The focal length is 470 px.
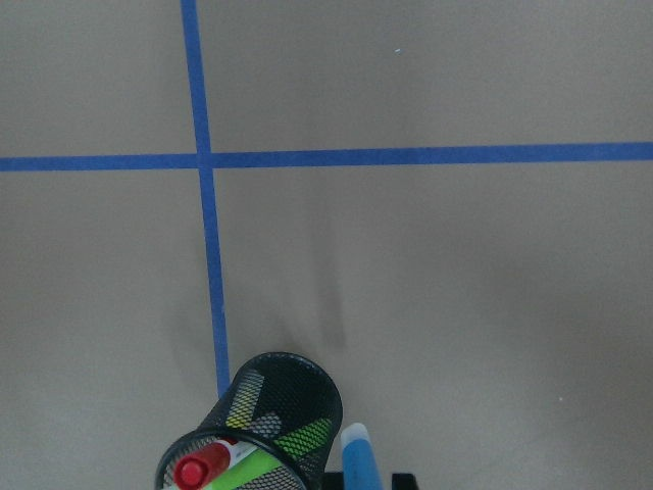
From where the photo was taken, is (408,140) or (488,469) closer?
(408,140)

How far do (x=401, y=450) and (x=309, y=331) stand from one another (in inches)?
4.13

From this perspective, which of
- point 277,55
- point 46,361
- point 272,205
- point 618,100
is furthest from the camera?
point 46,361

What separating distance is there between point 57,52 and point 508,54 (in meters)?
0.28

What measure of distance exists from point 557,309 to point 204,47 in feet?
0.88

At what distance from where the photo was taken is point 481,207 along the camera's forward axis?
0.911 ft

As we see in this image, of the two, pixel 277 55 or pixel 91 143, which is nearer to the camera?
pixel 277 55

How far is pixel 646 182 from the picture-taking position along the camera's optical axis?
0.26 m

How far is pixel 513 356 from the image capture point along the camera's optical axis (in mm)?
294

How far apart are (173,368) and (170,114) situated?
0.18 meters

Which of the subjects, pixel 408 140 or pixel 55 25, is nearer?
pixel 408 140

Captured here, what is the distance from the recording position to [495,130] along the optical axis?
26.7 cm

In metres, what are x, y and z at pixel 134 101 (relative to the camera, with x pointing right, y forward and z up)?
(-0.126, 0.308, 0.093)

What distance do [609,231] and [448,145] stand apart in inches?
4.05

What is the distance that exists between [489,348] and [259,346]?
15.3cm

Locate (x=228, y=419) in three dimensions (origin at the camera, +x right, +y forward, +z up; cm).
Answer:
(-5.4, 25.7, -9.6)

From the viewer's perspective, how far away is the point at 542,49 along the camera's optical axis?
9.97 inches

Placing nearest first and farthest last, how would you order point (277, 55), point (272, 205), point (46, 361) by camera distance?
point (277, 55) → point (272, 205) → point (46, 361)

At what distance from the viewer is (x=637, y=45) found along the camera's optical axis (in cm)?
24.3

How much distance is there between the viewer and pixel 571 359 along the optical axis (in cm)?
28.7

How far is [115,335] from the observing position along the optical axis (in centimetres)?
35.2

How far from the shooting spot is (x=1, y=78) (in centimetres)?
32.4

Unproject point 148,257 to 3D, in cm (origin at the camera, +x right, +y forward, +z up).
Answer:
(-12.5, 33.2, -1.0)
